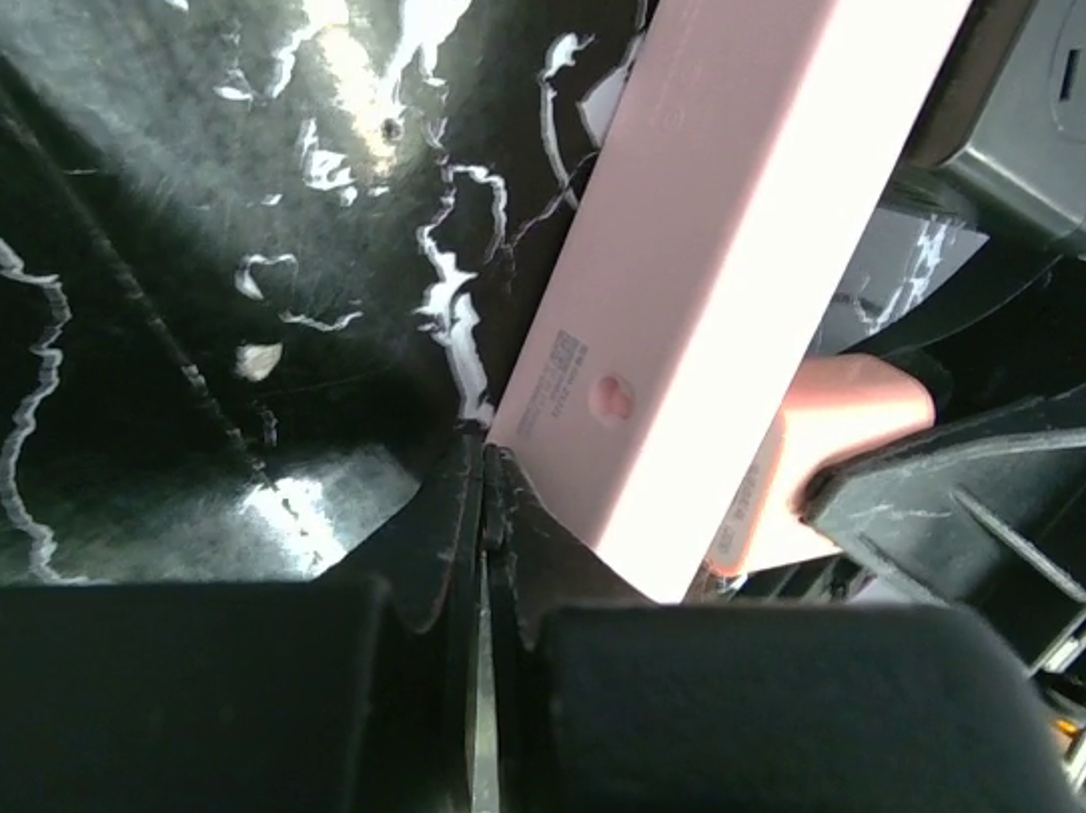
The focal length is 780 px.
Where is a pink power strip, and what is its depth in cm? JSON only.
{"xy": [810, 13], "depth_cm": 11.0}
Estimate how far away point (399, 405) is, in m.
0.142
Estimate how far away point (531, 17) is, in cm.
12.5
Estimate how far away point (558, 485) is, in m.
0.138
